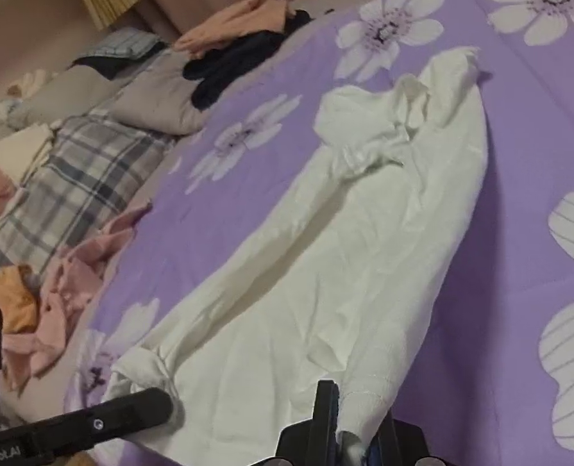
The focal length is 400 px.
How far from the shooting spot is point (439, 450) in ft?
0.505

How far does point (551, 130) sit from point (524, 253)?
137mm

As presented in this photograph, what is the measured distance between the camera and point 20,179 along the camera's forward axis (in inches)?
35.07

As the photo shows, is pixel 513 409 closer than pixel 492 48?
Yes

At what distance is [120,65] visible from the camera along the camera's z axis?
1.351m

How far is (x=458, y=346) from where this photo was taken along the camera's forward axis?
188mm

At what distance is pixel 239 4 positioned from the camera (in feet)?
2.816

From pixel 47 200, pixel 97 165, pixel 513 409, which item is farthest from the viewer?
pixel 97 165

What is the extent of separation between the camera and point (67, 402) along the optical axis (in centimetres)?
43.9

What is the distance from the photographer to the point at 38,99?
1.208 m

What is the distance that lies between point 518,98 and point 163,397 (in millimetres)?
382

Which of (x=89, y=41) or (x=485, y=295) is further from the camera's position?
(x=89, y=41)

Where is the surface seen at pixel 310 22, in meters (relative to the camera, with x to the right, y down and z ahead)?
(0.038, -0.528, 0.889)

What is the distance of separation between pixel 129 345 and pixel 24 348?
339 mm

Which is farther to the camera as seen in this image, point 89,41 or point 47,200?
point 89,41

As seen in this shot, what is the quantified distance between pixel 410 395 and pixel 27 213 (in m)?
0.957

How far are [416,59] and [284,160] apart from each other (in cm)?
24.3

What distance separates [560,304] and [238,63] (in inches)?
34.56

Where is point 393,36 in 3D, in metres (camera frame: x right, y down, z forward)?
(0.167, -0.343, 0.605)

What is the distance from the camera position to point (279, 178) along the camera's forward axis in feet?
1.612

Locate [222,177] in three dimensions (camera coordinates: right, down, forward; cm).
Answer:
(-10.3, -8.8, 62.3)

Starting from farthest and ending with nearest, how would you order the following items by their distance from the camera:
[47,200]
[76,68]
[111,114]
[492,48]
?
[76,68], [111,114], [47,200], [492,48]

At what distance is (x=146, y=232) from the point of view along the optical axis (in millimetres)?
688
